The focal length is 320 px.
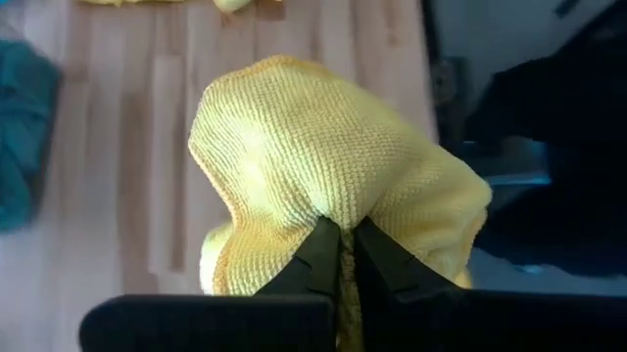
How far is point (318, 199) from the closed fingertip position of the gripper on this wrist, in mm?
18

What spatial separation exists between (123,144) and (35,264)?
17.7 cm

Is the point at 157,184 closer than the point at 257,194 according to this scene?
No

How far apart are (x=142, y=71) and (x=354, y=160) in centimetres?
42.0

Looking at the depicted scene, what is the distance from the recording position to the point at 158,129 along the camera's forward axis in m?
0.402

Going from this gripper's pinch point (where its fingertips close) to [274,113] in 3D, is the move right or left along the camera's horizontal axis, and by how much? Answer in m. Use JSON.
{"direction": "left", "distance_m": 0.024}

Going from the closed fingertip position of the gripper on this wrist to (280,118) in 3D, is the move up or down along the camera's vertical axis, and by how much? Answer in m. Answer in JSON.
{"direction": "up", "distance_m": 0.039}

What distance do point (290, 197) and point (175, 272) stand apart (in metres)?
0.330

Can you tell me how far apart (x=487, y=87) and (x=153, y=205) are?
0.452m

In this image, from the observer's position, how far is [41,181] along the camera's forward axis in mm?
394

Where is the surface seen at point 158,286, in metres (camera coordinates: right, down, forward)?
(-0.187, 0.127, 0.374)

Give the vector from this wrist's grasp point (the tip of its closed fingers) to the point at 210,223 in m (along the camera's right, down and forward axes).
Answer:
(-0.138, 0.035, 0.274)

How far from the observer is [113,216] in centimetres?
38.7

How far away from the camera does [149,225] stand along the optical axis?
15.14 inches

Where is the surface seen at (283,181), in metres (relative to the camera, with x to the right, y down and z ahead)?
(-0.011, 0.001, 0.106)

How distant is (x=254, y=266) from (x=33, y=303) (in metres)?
0.431

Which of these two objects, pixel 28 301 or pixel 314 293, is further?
pixel 28 301

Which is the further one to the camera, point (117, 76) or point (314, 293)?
point (117, 76)

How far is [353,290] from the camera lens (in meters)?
0.089

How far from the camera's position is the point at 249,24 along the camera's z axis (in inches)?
16.63

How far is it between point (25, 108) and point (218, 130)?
385 millimetres

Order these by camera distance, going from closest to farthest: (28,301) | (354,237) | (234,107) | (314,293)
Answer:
(314,293)
(354,237)
(234,107)
(28,301)

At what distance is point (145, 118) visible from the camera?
40.5 cm

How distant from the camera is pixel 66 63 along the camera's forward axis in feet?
1.372

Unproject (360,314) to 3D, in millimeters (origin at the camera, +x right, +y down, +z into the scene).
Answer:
(12, 35, 83)

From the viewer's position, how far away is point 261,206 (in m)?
0.113

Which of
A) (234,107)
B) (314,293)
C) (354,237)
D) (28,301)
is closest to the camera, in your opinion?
(314,293)
